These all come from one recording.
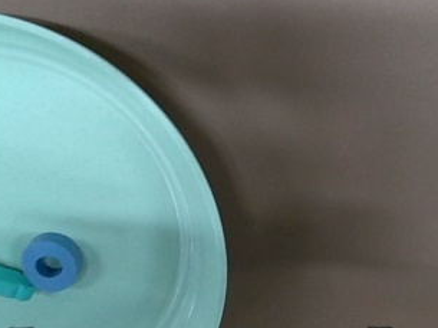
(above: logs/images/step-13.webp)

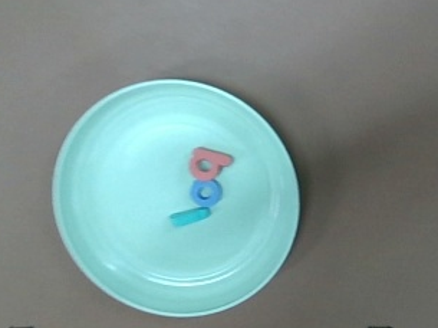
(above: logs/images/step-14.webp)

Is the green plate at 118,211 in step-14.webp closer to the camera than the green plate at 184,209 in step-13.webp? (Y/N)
N
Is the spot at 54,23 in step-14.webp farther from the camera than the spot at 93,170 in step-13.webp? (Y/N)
Y
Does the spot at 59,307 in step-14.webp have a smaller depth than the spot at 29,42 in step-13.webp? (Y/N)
N
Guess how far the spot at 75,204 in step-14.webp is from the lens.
approx. 46.8 cm
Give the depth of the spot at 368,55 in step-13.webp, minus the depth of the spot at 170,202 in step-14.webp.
-25.3 cm
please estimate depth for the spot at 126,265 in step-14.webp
approx. 47.9 cm
